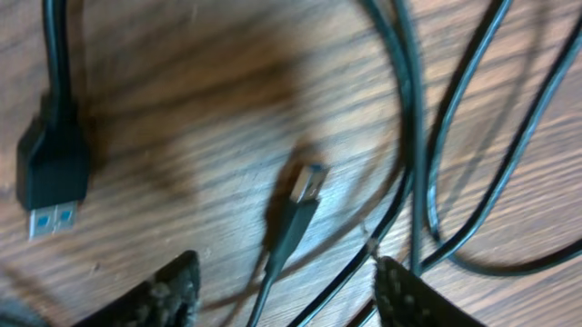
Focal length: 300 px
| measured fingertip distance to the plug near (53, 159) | 3.0 in |
